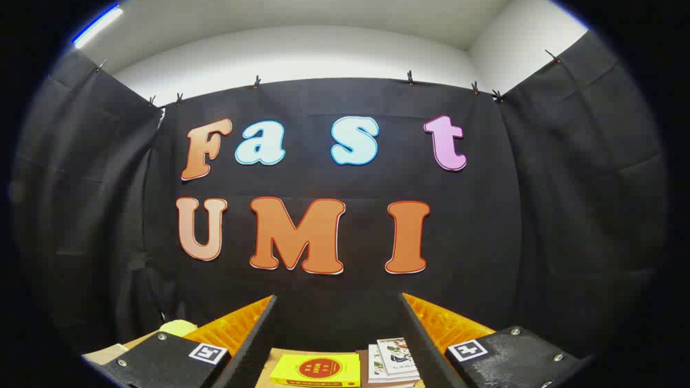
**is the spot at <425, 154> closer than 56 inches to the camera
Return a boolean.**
true

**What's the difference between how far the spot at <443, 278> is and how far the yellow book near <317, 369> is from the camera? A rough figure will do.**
11 inches

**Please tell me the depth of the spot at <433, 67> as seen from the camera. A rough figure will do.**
48 inches

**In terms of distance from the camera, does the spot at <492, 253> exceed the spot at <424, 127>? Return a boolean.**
false

